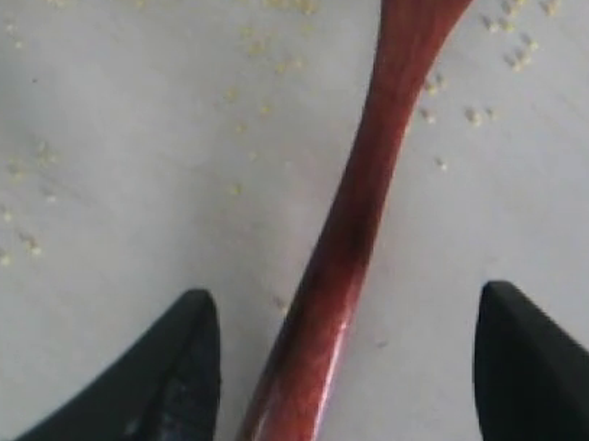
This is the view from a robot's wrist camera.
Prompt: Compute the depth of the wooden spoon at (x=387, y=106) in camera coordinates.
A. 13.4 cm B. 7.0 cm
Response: A

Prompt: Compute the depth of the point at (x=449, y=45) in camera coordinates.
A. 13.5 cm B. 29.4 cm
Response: A

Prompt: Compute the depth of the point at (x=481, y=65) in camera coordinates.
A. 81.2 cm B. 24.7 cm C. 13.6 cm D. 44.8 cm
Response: C

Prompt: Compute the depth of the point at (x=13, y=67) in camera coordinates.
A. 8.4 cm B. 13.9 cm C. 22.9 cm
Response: B

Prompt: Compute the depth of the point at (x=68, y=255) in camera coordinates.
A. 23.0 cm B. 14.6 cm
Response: B

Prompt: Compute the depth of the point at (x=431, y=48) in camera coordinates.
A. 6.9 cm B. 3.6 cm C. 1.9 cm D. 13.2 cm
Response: D

